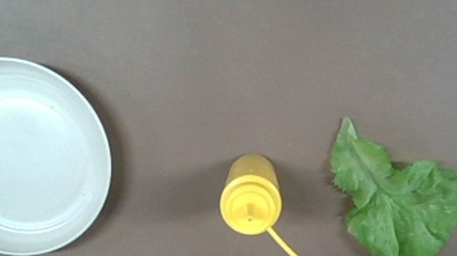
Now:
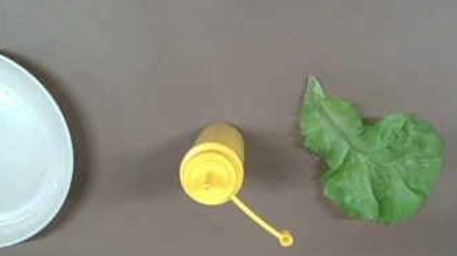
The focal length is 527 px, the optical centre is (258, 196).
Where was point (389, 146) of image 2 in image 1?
[415, 191]
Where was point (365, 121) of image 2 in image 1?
[394, 164]
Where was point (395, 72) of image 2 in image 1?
[425, 120]
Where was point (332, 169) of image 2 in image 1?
[358, 208]
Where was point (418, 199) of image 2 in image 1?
[438, 244]
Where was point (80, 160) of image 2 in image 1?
[116, 178]
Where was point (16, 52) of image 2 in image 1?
[67, 69]
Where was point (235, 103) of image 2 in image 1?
[270, 136]
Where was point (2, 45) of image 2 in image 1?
[53, 62]
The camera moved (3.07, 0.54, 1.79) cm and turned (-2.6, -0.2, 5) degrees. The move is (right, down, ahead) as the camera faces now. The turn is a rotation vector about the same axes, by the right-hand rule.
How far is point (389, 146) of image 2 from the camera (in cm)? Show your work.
In image 1: (415, 191)
Lens distortion: small
Corrected for the turn = (415, 191) rotated by (2.6, 0.2, -5) degrees = (415, 153)
Shift in x = 415 - 389 = 26 px
Pixels from centre = 415 - 258 = 157 px
Depth = (focal length * move right - pixels from centre * move ahead) / shift = (527 * 3.07 - 157 * 1.79) / 26 = (1617.89 - 281.03) / 26 = 1336.86 / 26 = 51.4 cm
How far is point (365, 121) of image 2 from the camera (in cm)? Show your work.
In image 1: (394, 164)
Lens distortion: small
Corrected for the turn = (394, 164) rotated by (2.6, 0.2, -5) degrees = (392, 128)
Shift in x = 392 - 365 = 27 px
Pixels from centre = 392 - 258 = 134 px
Depth = (focal length * move right - pixels from centre * move ahead) / shift = (527 * 3.07 - 134 * 1.79) / 27 = (1617.89 - 239.86) / 27 = 1378.03 / 27 = 51.0 cm
